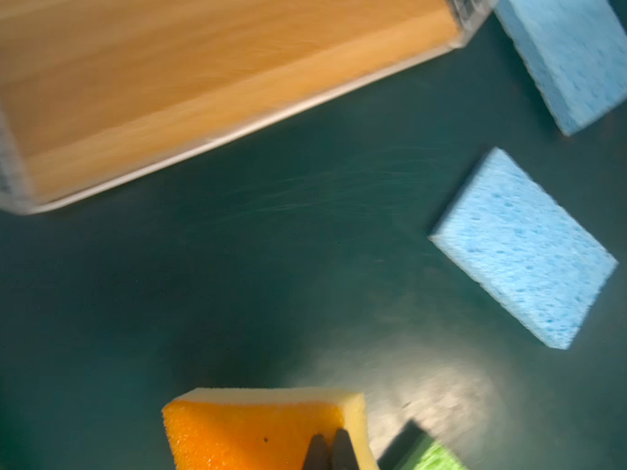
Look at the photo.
- In the picture, would the blue sponge at (506, 233) be moved right or left to get to the orange sponge at (239, 434)?
- Left
- Which is it for the blue sponge at (506, 233) to reach the orange sponge at (239, 434): farther from the camera, or closer to it?
- Closer
- Is the blue sponge at (506, 233) less broad than 7 inches? (Y/N)
- Y
- The blue sponge at (506, 233) remains still. In the picture, must the orange sponge at (239, 434) travel down or up to get to it?
- Up
